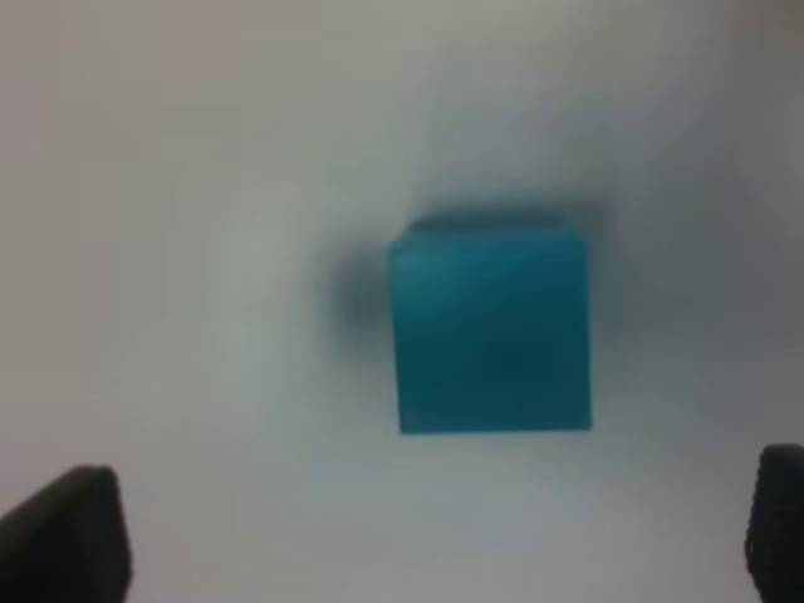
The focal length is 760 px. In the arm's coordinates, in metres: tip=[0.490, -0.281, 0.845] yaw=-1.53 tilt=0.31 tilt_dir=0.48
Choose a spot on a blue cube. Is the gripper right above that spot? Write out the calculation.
Blue cube: at (490, 302)
Spot straight below the gripper: (436, 419)
Error right in the picture ≈ 0.011 m
Error up in the picture ≈ 0.026 m
Picture right, in the arm's axes = (cos(yaw), sin(yaw)) = (cos(-1.53), sin(-1.53)) = (0.041, -0.999)
Picture up, in the arm's axes = (-sin(yaw), cos(yaw)) = (0.999, 0.041)
Move = error right × picture right + error up × picture up = 0.011 × (0.041, -0.999) + 0.026 × (0.999, 0.041) = (0.026, -0.010) m
New position = tip + move = (0.490, -0.281) + (0.026, -0.010) = (0.516, -0.291) m
Distance to move = √(0.026² + (-0.010)²) = 0.028 m
Lined up (within 0.02 m)? 0.028 ≥ 0.02, so no
